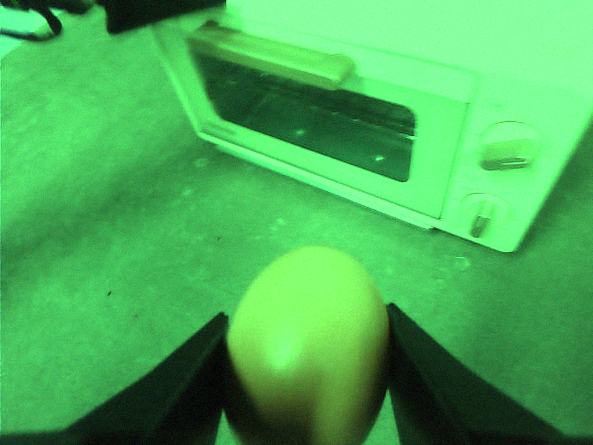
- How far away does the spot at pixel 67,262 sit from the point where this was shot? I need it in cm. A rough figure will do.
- The distance between the lens and the spot at pixel 67,262 is 45 centimeters.
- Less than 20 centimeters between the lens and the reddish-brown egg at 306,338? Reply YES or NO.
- YES
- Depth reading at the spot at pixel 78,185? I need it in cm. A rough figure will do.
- In camera coordinates, the spot at pixel 78,185 has a depth of 51 centimeters.
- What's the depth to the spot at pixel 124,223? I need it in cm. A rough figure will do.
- The spot at pixel 124,223 has a depth from the camera of 47 centimeters.
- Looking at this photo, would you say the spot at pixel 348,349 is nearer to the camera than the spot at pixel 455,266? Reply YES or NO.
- YES
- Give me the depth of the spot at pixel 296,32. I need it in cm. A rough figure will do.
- The spot at pixel 296,32 sits 29 centimeters from the camera.
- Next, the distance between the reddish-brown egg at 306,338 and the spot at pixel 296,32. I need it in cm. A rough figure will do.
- The distance separating the reddish-brown egg at 306,338 and the spot at pixel 296,32 is roughly 26 centimeters.
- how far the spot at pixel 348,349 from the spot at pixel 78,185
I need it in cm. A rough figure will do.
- Straight-line distance, the spot at pixel 348,349 to the spot at pixel 78,185: 51 centimeters.
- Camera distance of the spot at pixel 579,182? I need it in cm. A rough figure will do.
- The z-distance from the camera to the spot at pixel 579,182 is 42 centimeters.
